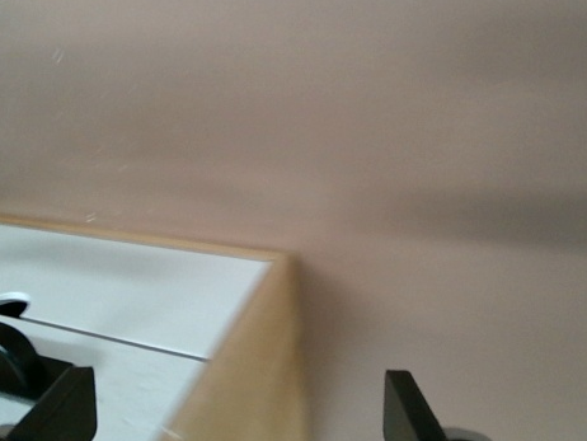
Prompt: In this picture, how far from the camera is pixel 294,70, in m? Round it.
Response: About 0.29 m from the camera.

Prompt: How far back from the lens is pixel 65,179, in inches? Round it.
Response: The camera is 16 in from pixel 65,179.

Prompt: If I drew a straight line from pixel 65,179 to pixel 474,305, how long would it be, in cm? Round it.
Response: My estimate is 33 cm.

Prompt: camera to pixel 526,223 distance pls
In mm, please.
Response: The depth is 295 mm.

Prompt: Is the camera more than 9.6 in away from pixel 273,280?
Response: yep

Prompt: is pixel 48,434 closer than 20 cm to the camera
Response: yep

